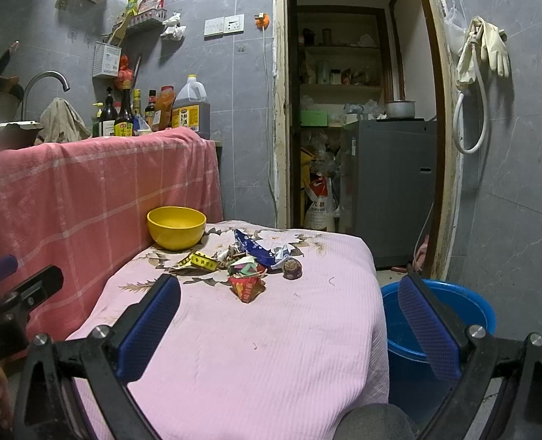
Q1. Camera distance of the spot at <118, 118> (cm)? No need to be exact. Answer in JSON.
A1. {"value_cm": 76}

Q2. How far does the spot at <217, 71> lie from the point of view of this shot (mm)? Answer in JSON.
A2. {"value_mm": 861}

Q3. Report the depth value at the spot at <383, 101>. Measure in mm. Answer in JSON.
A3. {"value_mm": 1865}

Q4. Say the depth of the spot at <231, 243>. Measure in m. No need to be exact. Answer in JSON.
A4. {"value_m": 0.55}

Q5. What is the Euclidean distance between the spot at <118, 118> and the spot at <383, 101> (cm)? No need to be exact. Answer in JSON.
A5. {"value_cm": 201}

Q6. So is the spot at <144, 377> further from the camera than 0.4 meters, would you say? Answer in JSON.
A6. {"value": false}

